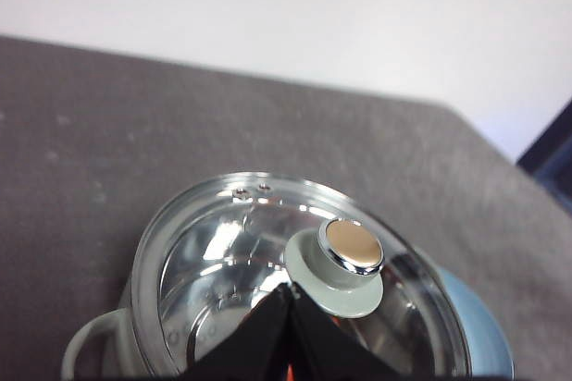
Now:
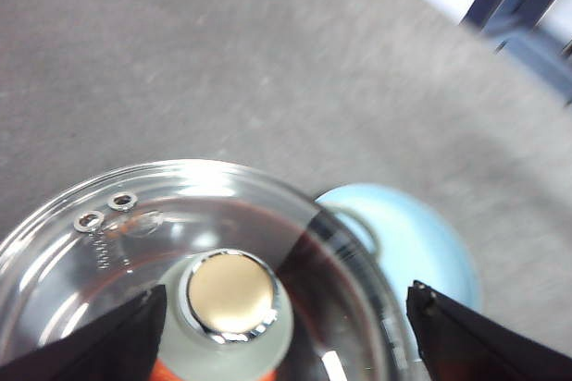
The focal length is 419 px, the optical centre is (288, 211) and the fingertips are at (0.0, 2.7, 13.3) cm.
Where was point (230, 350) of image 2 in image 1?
[341, 288]
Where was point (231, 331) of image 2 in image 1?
[352, 263]
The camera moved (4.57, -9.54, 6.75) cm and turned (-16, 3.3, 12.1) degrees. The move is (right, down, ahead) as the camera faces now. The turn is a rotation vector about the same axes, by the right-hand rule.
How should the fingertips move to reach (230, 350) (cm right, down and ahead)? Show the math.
Match in image 1: (341, 288)
Lens distortion: small
Without the rotation = (341, 288) rotated by (16, -3.3, -12.1) degrees = (319, 161)
Disparity in y = 161 - 350 = -189 px
Pixels from centre = 161 - 211 = -50 px
Depth = (focal length · move down - pixels from centre · move ahead) / disparity = (419 · (-9.54) - (-50) · 6.75) / (-189) = (-3997.26 - (-337.5)) / (-189) = -3659.76 / (-189) = 19.4 cm
Right of the camera = (x - centre x) · depth / focal length = (230 - 288) · 19.4 / 419 = -2.7 cm
Down from the camera = (y - centre y) · depth / focal length = (350 - 211) · 19.4 / 419 = 6.4 cm
From the fingertips = (right, down, depth) - fingertips = (-2.7, 6.4, 19.4) - (0.0, 2.7, 13.3) = (-2.7, 3.7, 6.1) cm
Between the fingers? no
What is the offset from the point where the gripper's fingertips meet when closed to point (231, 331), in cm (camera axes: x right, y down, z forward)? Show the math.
Match in image 1: (352, 263)
Lens distortion: small
Without the rotation = (352, 263) rotated by (16, -3.3, -12.1) degrees = (325, 134)
Disparity in y = 134 - 331 = -197 px
Pixels from centre = 134 - 211 = -77 px
Depth = (focal length · move down - pixels from centre · move ahead) / disparity = (419 · (-9.54) - (-77) · 6.75) / (-197) = (-3997.26 - (-519.75)) / (-197) = -3477.51 / (-197) = 17.7 cm
Right of the camera = (x - centre x) · depth / focal length = (231 - 288) · 17.7 / 419 = -2.4 cm
Down from the camera = (y - centre y) · depth / focal length = (331 - 211) · 17.7 / 419 = 5.1 cm
From the fingertips = (right, down, depth) - fingertips = (-2.4, 5.1, 17.7) - (0.0, 2.7, 13.3) = (-2.4, 2.4, 4.4) cm
Between the fingers? no
